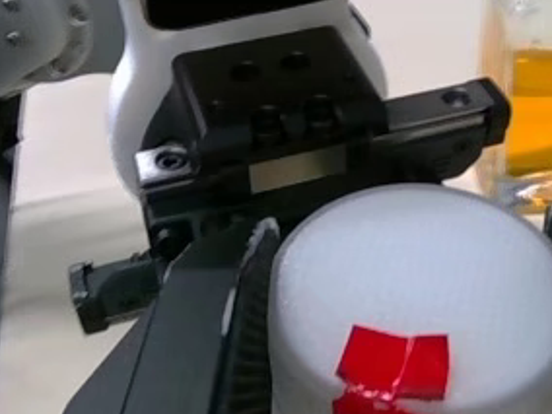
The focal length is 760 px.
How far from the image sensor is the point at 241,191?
13.9 cm

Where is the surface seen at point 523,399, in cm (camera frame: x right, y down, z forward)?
(2.5, 1.9, 7.6)

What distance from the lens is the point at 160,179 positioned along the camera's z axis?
0.440 ft

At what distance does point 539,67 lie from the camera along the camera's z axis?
33.7cm

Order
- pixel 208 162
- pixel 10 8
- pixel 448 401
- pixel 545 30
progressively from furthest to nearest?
pixel 545 30 → pixel 10 8 → pixel 208 162 → pixel 448 401

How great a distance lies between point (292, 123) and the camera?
13.7cm

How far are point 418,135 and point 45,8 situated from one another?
0.134 metres

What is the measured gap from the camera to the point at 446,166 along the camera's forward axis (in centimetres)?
15.2

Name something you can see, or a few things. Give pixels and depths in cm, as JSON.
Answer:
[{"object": "cap", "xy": [420, 310], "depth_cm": 8.4}]

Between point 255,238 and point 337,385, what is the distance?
2.1 centimetres

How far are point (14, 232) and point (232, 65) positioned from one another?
0.282 metres

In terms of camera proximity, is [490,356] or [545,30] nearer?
[490,356]

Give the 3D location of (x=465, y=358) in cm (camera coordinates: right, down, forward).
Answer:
(2.0, 1.6, 7.8)

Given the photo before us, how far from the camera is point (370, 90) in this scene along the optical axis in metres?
0.143

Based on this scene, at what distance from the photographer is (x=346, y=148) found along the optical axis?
0.458 ft

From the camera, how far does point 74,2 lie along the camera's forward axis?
9.03 inches

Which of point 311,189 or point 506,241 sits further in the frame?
point 311,189

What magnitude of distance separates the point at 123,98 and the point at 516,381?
0.353ft
